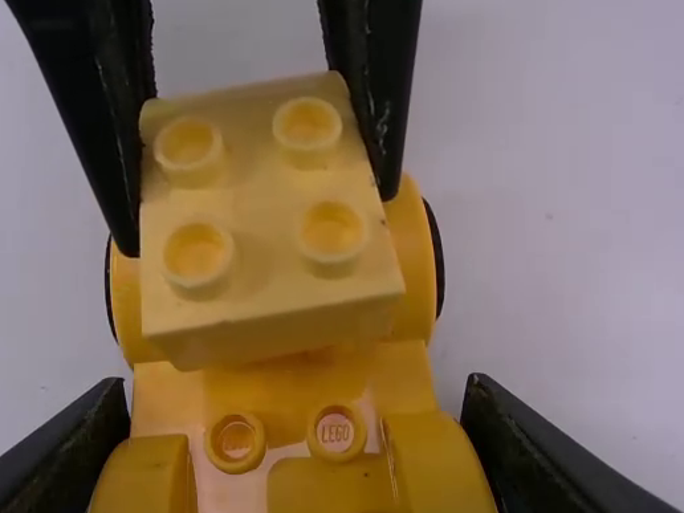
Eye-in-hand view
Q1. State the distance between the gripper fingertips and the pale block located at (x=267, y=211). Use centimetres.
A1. 4.1

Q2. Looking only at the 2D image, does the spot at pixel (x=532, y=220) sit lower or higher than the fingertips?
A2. higher

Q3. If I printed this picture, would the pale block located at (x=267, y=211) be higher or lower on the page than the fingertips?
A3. higher

